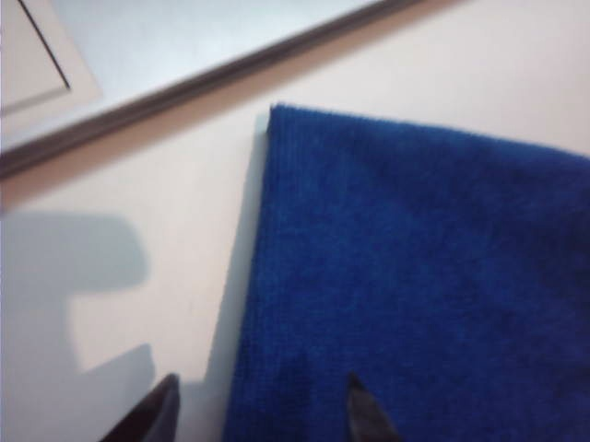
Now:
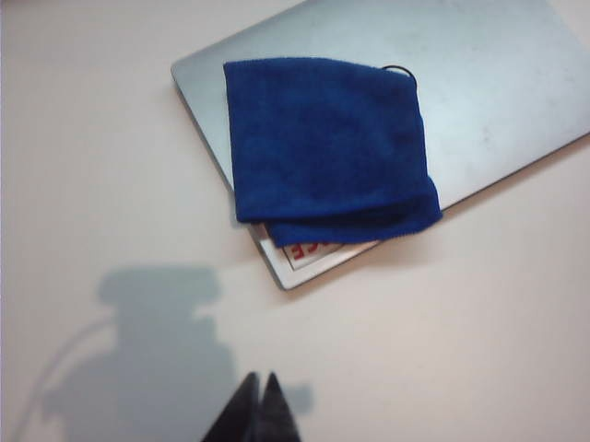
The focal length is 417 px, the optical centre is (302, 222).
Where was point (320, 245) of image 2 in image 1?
out of view
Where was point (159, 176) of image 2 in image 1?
out of view
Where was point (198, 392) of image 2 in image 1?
out of view
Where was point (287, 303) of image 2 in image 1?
out of view
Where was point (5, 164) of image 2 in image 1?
out of view
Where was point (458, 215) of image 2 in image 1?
[272, 88]
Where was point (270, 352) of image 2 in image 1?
out of view
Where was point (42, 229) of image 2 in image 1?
out of view
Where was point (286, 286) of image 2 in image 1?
out of view
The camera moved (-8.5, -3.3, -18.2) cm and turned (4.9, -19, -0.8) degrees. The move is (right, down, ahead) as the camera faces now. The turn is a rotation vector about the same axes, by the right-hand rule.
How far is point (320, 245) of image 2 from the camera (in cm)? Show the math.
Match in image 1: out of view, so can't triangulate
Estimated depth ≈ 32.7 cm
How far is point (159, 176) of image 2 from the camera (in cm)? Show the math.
Match in image 1: out of view, so can't triangulate
Estimated depth ≈ 36.9 cm
